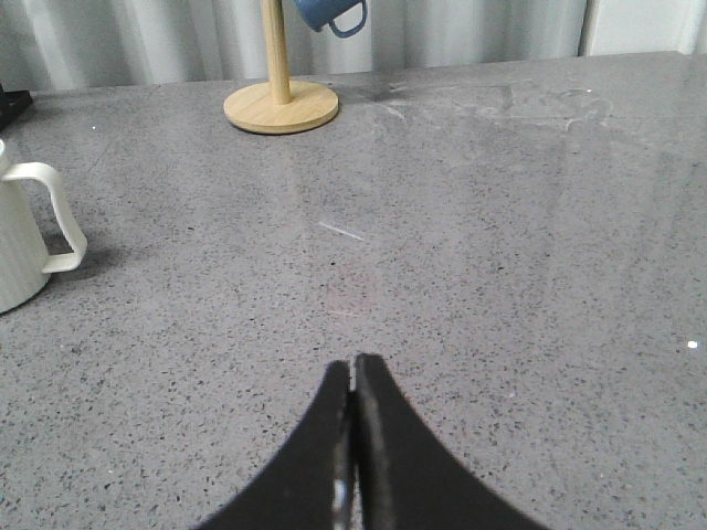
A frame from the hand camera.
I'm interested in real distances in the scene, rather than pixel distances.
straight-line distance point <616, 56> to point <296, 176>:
48.3 cm
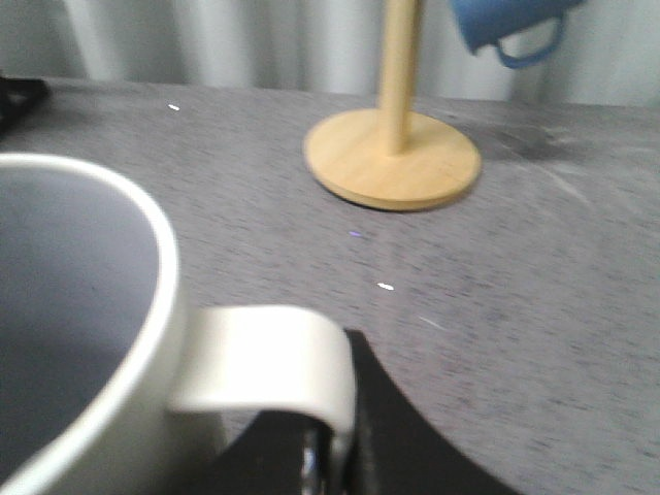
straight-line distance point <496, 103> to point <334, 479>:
44.8 cm
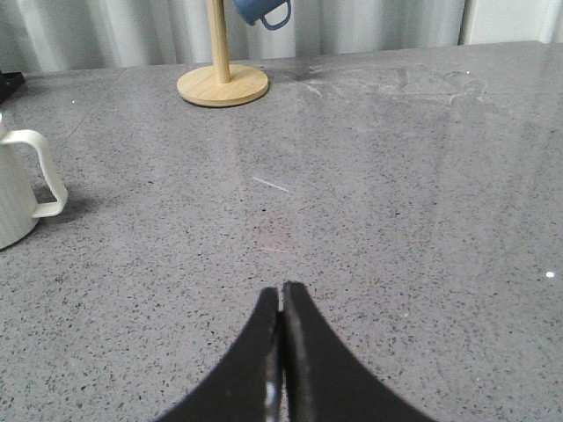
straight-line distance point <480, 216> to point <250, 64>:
46.7 cm
